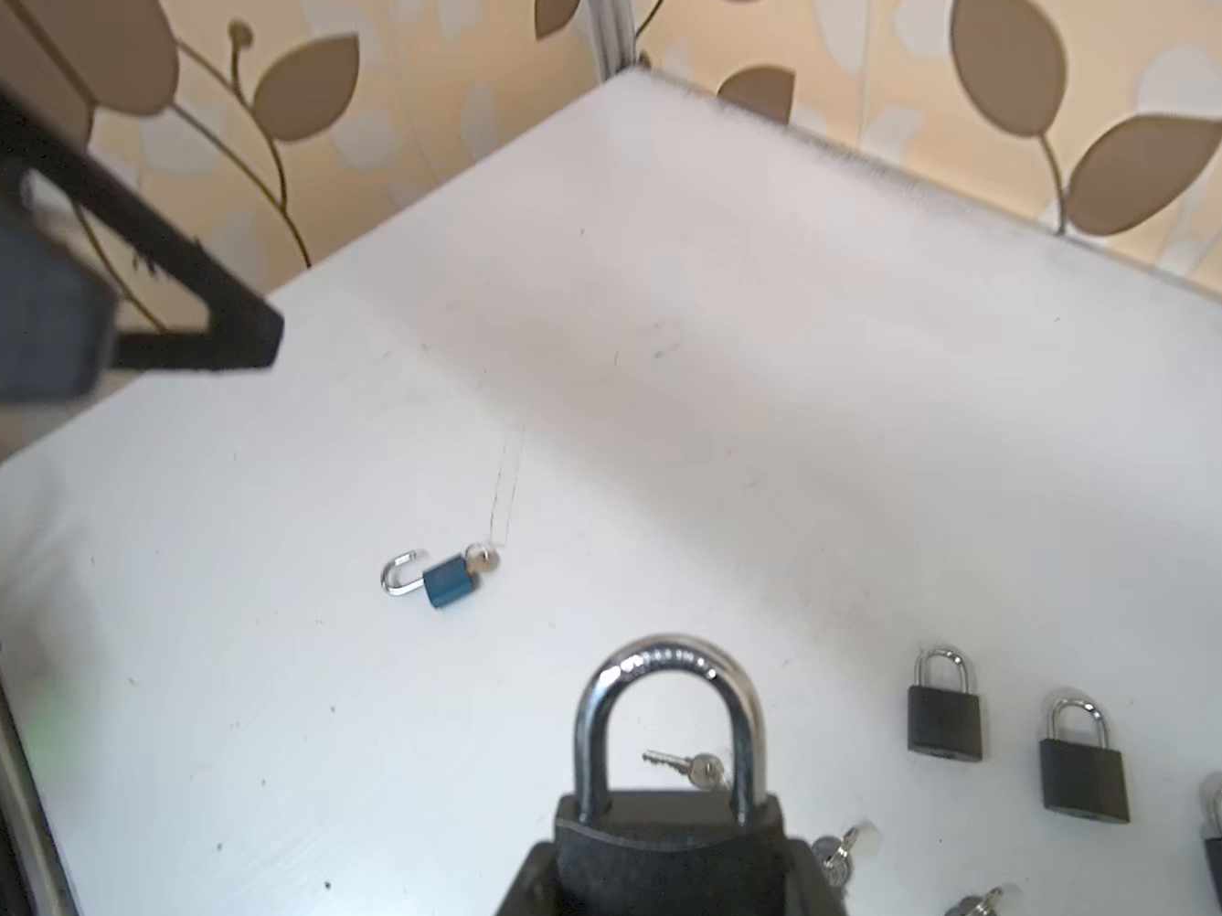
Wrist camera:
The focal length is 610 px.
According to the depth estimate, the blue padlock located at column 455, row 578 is 0.358 metres from the camera.
